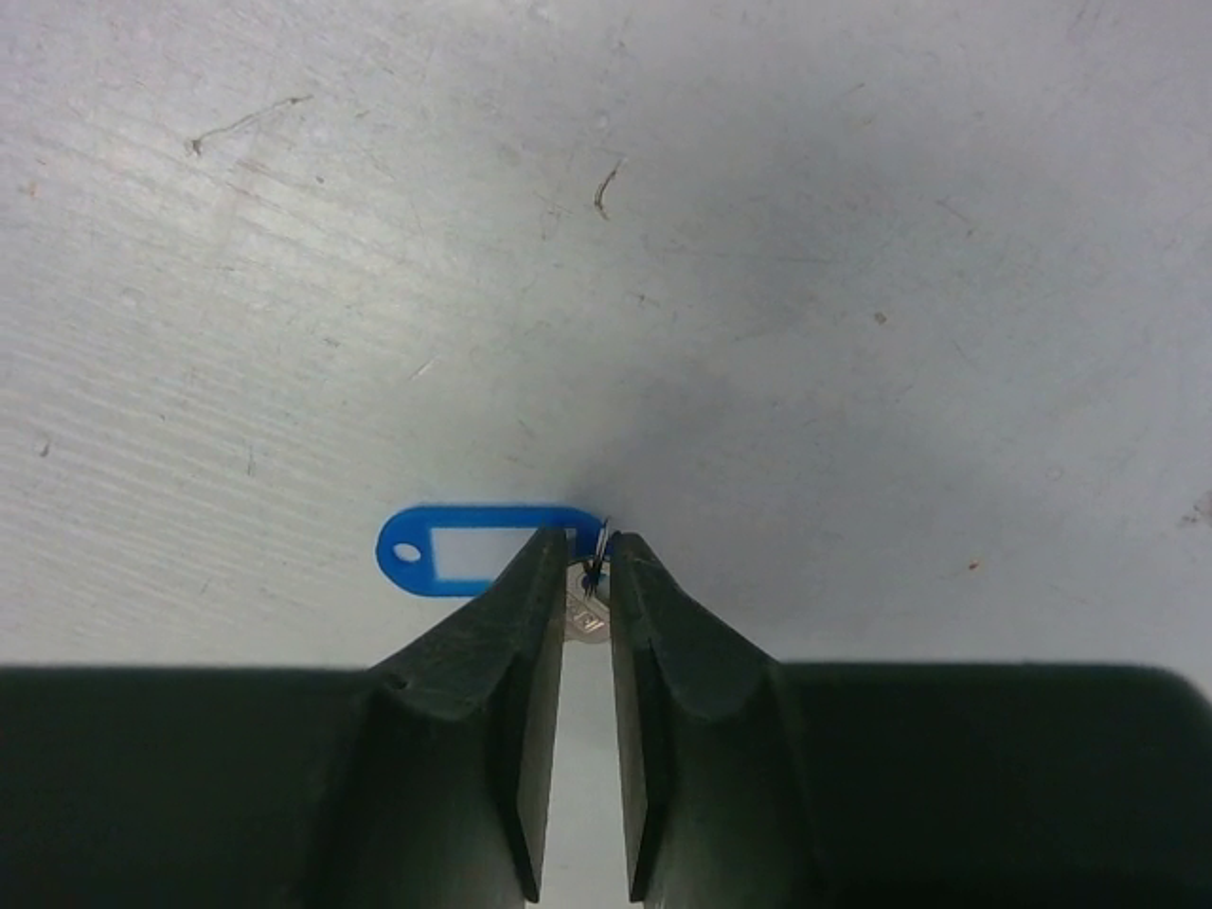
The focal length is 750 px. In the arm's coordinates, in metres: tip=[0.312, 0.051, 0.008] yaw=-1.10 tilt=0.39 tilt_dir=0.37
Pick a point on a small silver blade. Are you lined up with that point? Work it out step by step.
Small silver blade: pixel (586, 610)
Spot straight below the gripper: (586, 530)
Error right in the image ≈ 0.000 m
Error up in the image ≈ -0.019 m
Image right, in the arm's axes = (cos(yaw), sin(yaw)) = (cos(-1.10), sin(-1.10)) = (0.454, -0.891)
Image up, in the arm's axes = (-sin(yaw), cos(yaw)) = (0.891, 0.454)
Move = error right · image right + error up · image up = 0.000 · (0.454, -0.891) + (-0.019) · (0.891, 0.454) = (-0.017, -0.009) m
Goal = tip + move = (0.312, 0.051) + (-0.017, -0.009) = (0.295, 0.042) m
Distance to move = √((-0.017)² + (-0.009)²) = 0.019 m
Lined up (within 0.02 m)? 0.019 < 0.02, so yes
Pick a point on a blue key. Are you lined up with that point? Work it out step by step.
Blue key: pixel (474, 550)
Spot straight below the gripper: (586, 530)
Error right in the image ≈ -0.024 m
Error up in the image ≈ -0.005 m
Image right, in the arm's axes = (cos(yaw), sin(yaw)) = (cos(-1.10), sin(-1.10)) = (0.454, -0.891)
Image up, in the arm's axes = (-sin(yaw), cos(yaw)) = (0.891, 0.454)
Move = error right · image right + error up · image up = -0.024 · (0.454, -0.891) + (-0.005) · (0.891, 0.454) = (-0.015, 0.019) m
Goal = tip + move = (0.312, 0.051) + (-0.015, 0.019) = (0.297, 0.070) m
Distance to move = √((-0.015)² + 0.019²) = 0.024 m
Lined up (within 0.02 m)? 0.024 ≥ 0.02, so no
